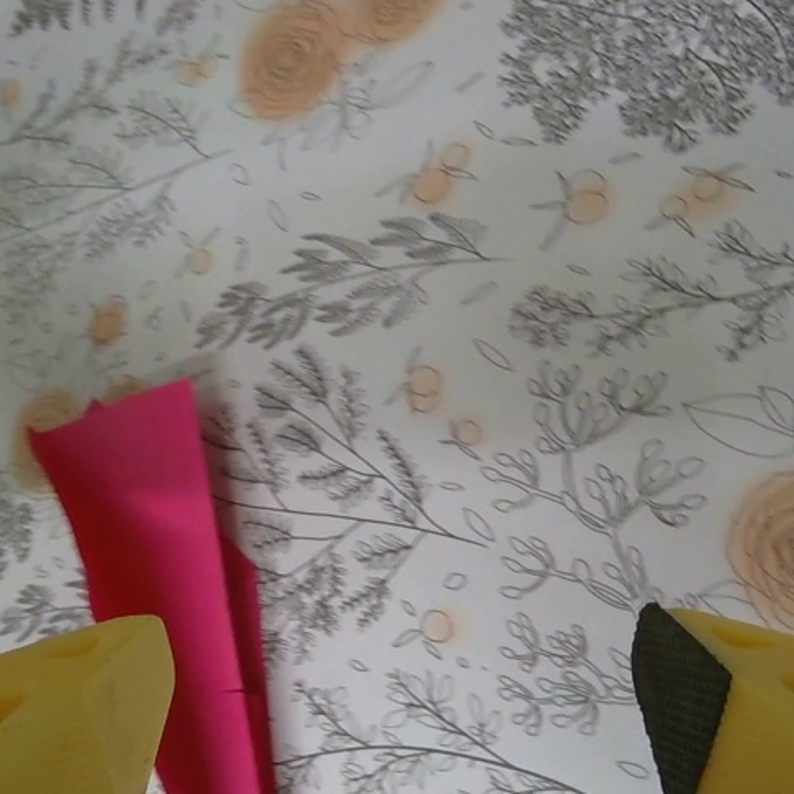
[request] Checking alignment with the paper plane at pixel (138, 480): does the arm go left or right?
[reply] left
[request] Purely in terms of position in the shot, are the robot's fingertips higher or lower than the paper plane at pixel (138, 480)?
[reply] lower
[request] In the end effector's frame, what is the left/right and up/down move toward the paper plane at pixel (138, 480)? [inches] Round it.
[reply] 3 in to the left, 2 in down
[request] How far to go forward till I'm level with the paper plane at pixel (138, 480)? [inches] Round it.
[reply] 5 in
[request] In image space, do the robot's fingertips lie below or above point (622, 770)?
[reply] above
